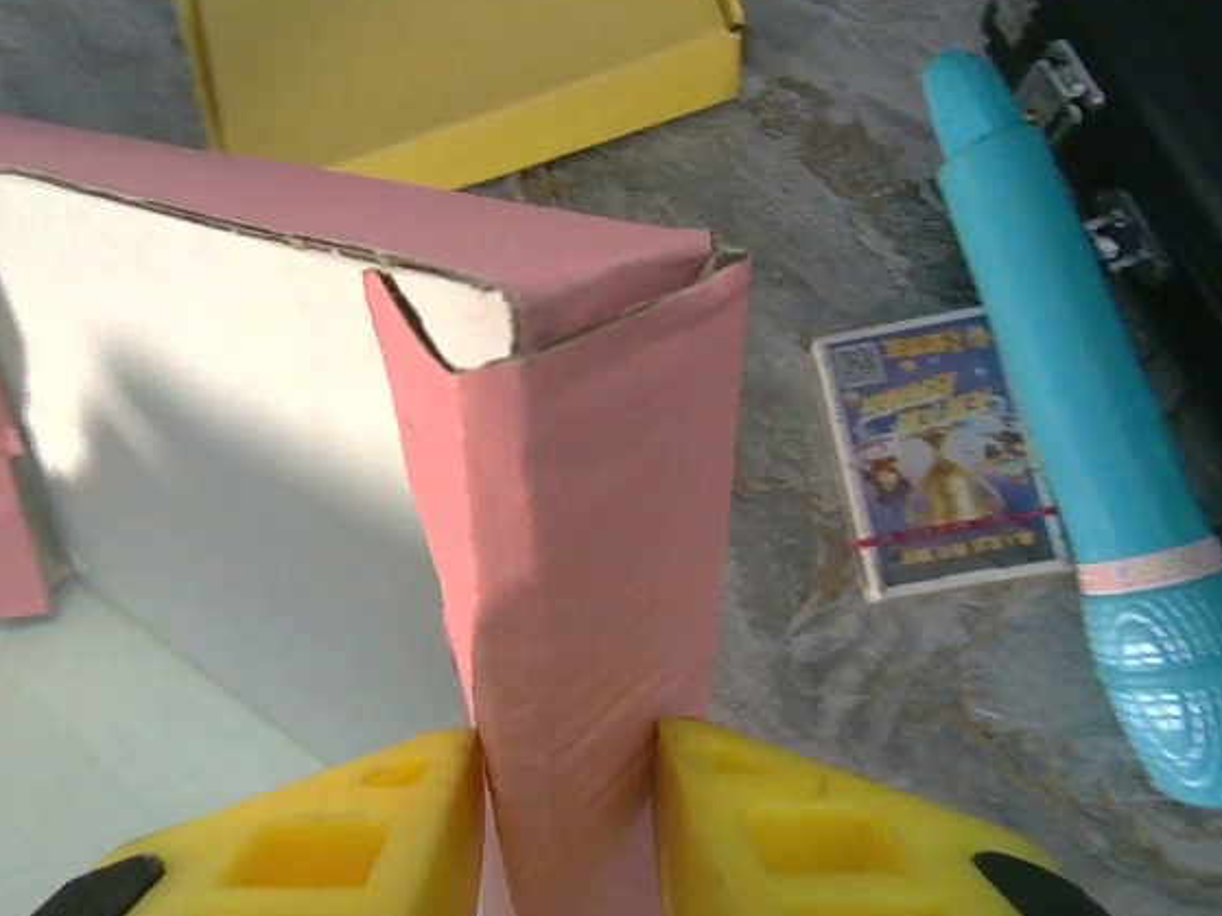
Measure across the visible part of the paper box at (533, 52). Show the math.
Physical size ≈ 21.2 cm
Edges: (191, 52), (739, 52)
Size in the image = 739 - 191 = 548 px
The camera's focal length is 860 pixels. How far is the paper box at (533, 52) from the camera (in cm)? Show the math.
Depth = focal length × physical size / size in the image = 860 × 21.2 / 548 = 33.3 cm
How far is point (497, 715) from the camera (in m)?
0.08
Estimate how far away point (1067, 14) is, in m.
0.25
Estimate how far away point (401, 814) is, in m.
0.07
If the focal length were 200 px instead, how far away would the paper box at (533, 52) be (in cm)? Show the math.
Depth = focal length × physical size / size in the image = 200 × 21.2 / 548 = 7.7 cm
